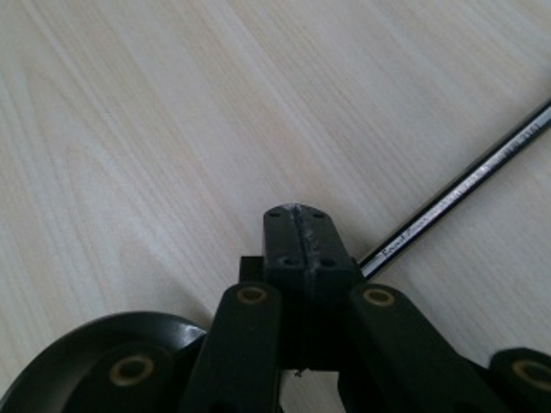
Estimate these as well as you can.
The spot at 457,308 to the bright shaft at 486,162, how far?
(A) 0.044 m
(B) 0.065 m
(A)
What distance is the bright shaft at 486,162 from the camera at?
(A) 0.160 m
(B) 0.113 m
(B)
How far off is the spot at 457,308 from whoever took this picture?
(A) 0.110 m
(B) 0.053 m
(A)
